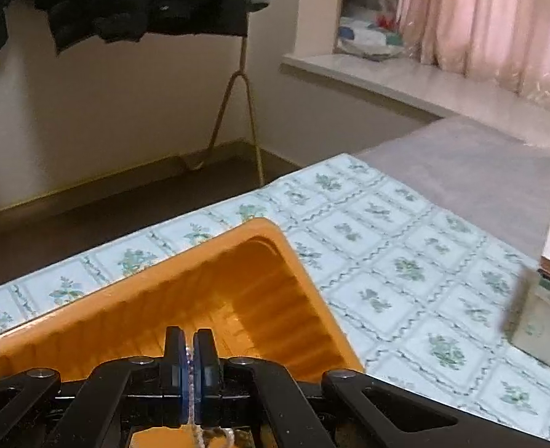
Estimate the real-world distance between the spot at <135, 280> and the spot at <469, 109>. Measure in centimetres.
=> Straight line: 137.5 centimetres.
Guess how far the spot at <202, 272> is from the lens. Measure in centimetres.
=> It's roughly 28.2 centimetres from the lens.
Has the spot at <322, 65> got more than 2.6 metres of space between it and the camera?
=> no
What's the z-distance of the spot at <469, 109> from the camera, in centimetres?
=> 135.3 centimetres.
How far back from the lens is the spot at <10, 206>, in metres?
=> It's roughly 1.296 metres from the lens.
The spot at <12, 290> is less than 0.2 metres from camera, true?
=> no
